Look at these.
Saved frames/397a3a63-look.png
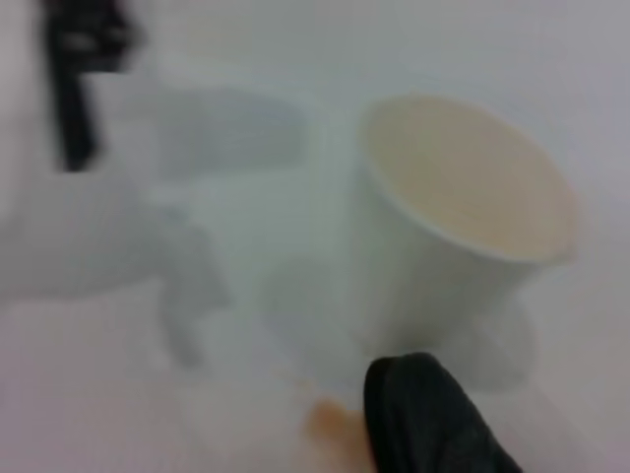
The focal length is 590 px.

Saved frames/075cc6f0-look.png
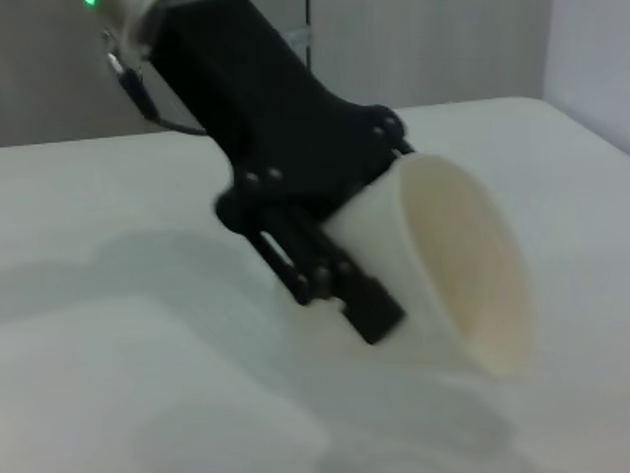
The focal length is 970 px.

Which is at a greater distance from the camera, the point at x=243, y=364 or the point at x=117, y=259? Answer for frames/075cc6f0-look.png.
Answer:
The point at x=117, y=259.
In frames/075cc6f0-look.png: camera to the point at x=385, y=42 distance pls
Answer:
The camera is 1.694 meters from the point at x=385, y=42.
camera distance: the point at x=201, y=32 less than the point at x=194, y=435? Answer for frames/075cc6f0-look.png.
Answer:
yep
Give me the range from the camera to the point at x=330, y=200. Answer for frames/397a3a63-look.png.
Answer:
It's roughly 0.293 meters from the lens.
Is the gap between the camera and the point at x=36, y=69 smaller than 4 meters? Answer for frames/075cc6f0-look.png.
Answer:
yep
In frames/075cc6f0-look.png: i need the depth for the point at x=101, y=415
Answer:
That's 0.461 meters.
